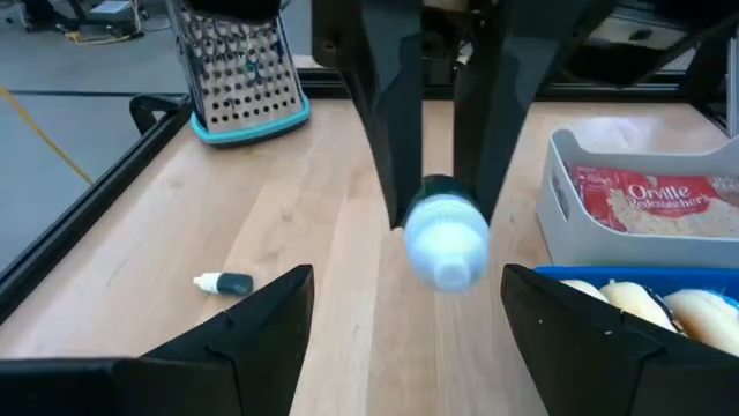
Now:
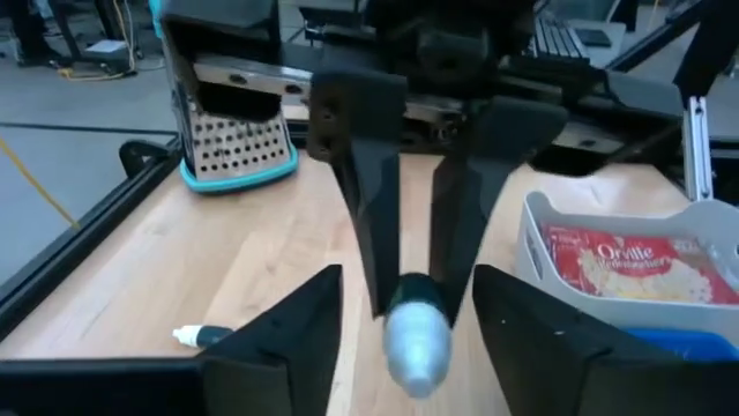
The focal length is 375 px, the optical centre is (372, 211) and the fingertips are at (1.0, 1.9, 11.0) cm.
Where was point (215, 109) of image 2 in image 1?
[209, 9]
